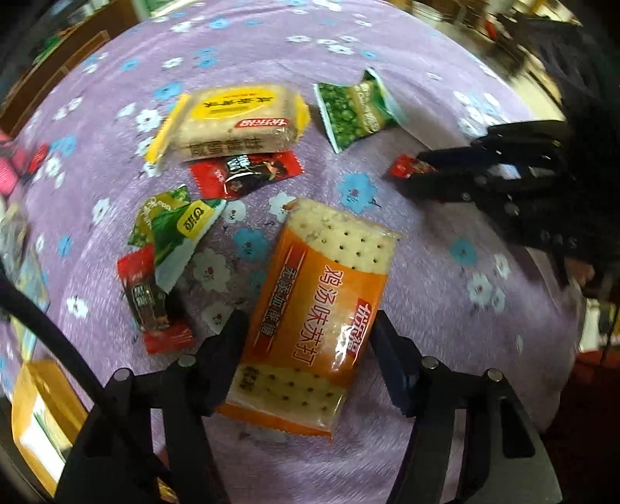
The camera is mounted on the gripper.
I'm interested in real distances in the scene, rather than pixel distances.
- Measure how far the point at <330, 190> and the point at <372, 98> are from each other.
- 7.5 cm.
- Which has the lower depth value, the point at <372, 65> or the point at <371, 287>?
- The point at <371, 287>.
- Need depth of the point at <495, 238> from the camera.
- 14.2 cm.
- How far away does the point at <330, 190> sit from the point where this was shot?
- 14.1 cm.
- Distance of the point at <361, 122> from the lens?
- 13.6 cm.
